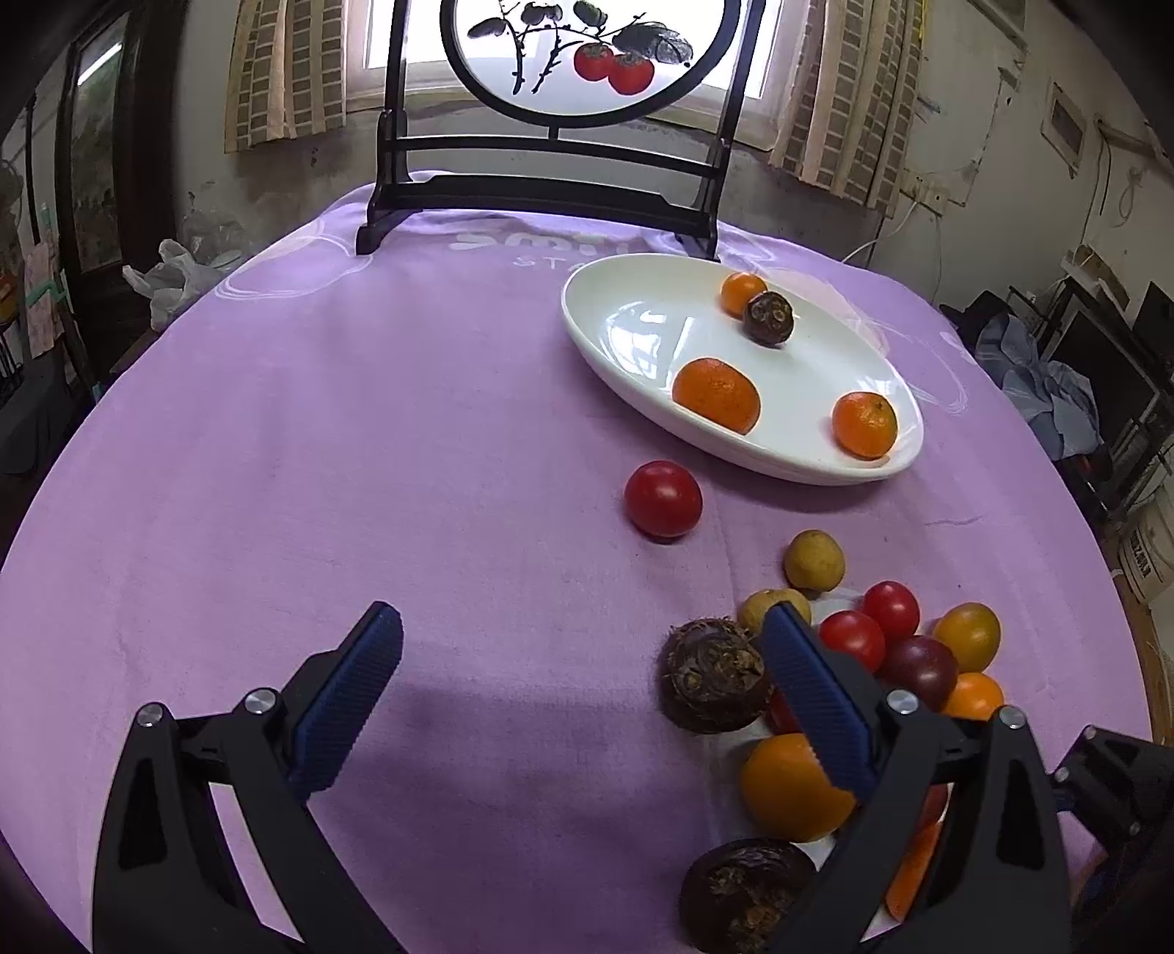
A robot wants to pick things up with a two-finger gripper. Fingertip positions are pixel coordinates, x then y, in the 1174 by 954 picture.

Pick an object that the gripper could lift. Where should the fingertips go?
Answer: [[599, 484], [716, 539]]

